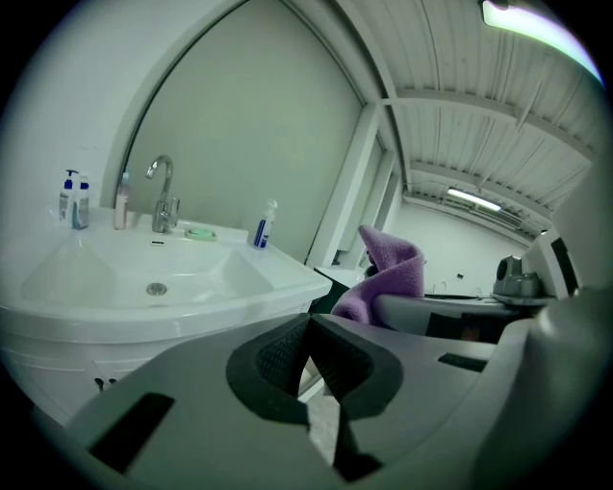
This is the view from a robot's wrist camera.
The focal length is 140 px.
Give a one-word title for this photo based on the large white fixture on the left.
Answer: Washbasin
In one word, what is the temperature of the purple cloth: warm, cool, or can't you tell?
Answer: Unknown
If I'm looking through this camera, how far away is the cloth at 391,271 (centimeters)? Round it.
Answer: 12 centimetres
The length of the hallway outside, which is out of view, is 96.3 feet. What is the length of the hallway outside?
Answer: The hallway outside is 96.3 feet long.
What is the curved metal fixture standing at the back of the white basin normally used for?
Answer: Dispensing water
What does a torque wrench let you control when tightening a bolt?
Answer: The tightening torque applied
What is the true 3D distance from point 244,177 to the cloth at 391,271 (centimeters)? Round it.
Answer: 92 centimetres
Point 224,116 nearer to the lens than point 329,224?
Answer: Yes
